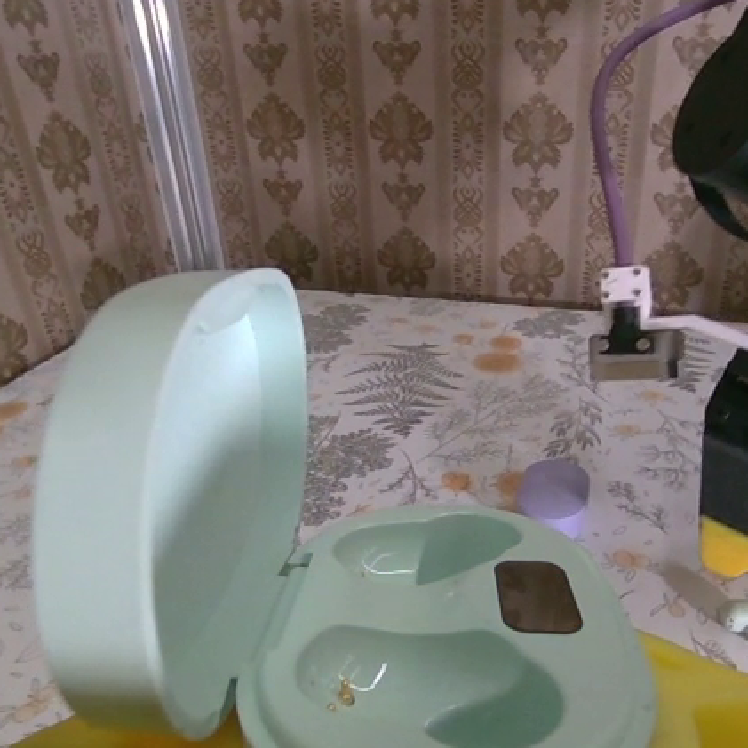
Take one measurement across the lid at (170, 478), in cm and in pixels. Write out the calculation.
True span ≈ 3.9 cm
Opposite edges: (140, 728), (196, 273)
Span in pixels = √((196 - 140)² + (728 - 273)²) = 458 px
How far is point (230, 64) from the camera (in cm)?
72.0
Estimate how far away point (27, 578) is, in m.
0.379
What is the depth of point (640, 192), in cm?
67.8
